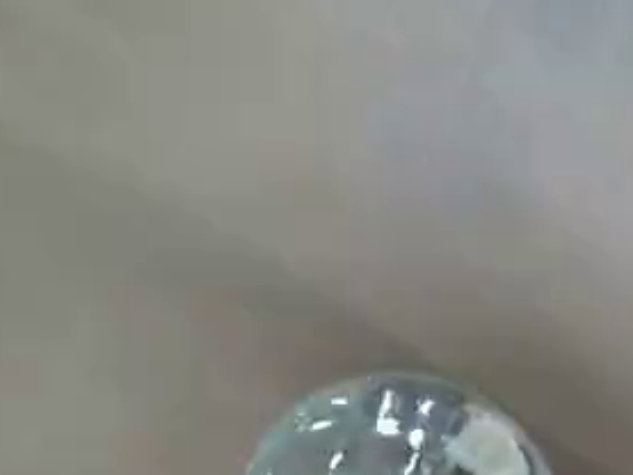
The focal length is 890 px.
Give the 3D distance separating point x=561, y=316 and point x=337, y=3.
101 mm
depth of point x=561, y=316
228 mm
Range to point x=53, y=316?
267 mm
Need depth of point x=485, y=106 from the camera.
232 mm
If I'm looking through this camera, how far away is point x=469, y=432?
192 mm
How far into the scene is point x=551, y=37, counting from the camera?
227 mm
What depth does the camera see point x=156, y=192 at?
258 mm
